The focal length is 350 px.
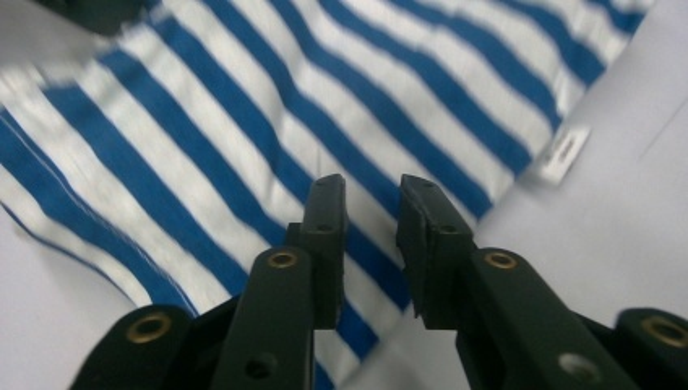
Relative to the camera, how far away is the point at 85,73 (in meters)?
0.10

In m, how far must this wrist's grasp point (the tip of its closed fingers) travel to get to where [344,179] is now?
0.01

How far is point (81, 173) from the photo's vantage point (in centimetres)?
9.5

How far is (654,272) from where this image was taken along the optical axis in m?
0.10

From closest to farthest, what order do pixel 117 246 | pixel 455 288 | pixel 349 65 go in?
pixel 455 288 → pixel 117 246 → pixel 349 65

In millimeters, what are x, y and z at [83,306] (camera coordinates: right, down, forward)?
(-85, 37, 115)

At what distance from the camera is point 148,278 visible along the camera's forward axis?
0.326ft

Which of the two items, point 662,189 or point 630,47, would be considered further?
point 630,47

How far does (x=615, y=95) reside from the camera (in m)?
0.13

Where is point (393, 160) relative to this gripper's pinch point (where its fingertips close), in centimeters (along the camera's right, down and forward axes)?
(0.7, -1.8, 0.1)

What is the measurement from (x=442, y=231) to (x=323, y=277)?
0.084ft

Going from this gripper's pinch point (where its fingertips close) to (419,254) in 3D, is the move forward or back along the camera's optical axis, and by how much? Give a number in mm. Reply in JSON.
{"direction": "back", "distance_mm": 34}

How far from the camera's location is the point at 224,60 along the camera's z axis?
0.11 meters

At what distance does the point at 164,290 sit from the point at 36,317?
0.180ft

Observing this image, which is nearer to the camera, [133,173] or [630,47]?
[133,173]

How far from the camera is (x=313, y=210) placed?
0.08m

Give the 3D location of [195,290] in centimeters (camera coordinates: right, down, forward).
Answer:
(-4.0, 2.6, 9.4)

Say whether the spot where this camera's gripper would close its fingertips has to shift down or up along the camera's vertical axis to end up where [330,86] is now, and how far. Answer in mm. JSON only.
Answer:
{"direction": "up", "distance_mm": 42}

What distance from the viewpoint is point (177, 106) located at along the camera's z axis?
10.4 centimetres

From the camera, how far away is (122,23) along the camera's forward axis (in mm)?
113

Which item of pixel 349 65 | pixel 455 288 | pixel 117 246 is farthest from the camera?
pixel 349 65

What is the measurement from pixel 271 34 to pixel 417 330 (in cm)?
10.4

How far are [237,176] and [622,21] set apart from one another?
12.8 cm

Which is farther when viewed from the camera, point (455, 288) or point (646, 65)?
point (646, 65)

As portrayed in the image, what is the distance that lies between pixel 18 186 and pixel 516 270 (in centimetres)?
12.1

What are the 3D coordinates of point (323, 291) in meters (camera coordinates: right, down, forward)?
(-0.004, 0.020, 0.072)

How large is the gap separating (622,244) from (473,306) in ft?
0.25
